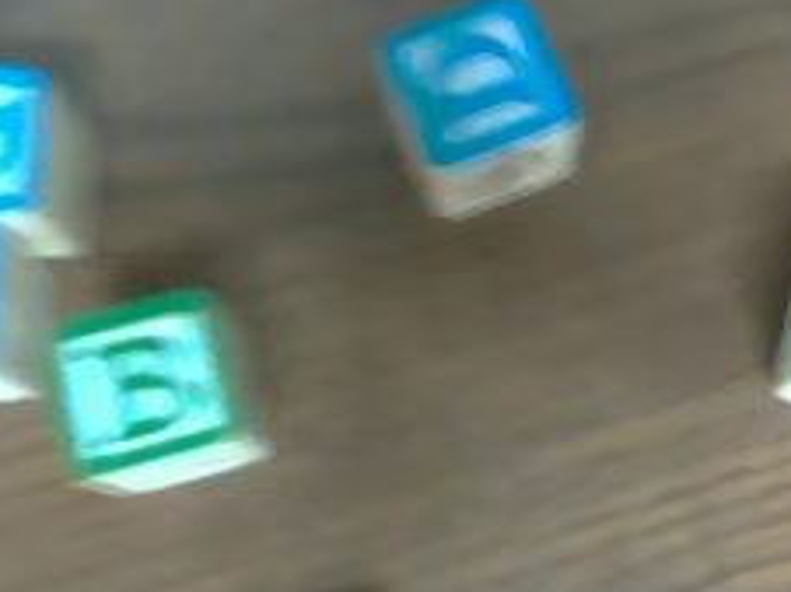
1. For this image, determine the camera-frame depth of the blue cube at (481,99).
221 millimetres.
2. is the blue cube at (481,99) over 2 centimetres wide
Yes.
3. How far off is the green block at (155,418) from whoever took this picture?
206 millimetres.
